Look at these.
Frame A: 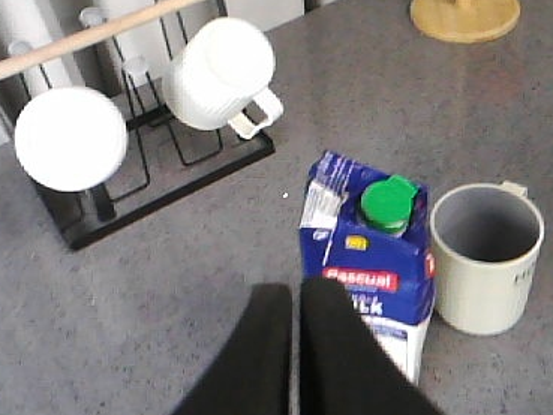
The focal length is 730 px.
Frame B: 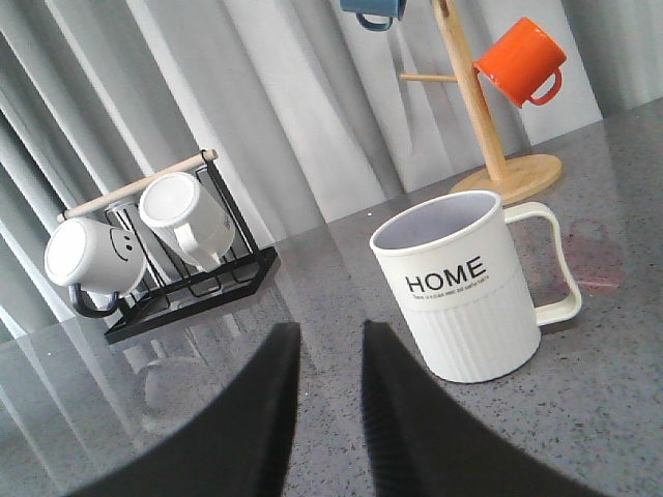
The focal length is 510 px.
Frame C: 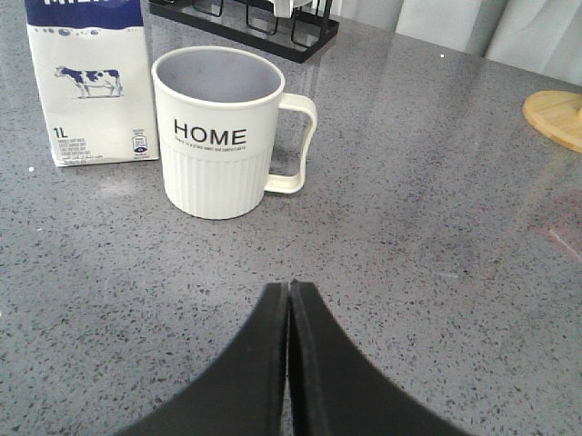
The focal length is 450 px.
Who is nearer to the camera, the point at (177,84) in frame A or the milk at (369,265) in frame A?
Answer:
The milk at (369,265) in frame A.
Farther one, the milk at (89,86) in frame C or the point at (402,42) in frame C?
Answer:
The point at (402,42) in frame C.
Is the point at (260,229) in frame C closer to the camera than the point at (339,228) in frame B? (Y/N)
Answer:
Y.
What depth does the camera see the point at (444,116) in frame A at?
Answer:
About 770 mm.
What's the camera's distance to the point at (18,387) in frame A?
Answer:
About 626 mm.
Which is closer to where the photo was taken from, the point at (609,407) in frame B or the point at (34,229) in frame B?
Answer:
The point at (609,407) in frame B.
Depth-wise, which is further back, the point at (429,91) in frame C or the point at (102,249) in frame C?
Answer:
The point at (429,91) in frame C.
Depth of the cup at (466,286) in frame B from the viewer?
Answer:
About 287 mm.
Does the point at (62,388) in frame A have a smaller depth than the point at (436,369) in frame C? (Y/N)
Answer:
N.
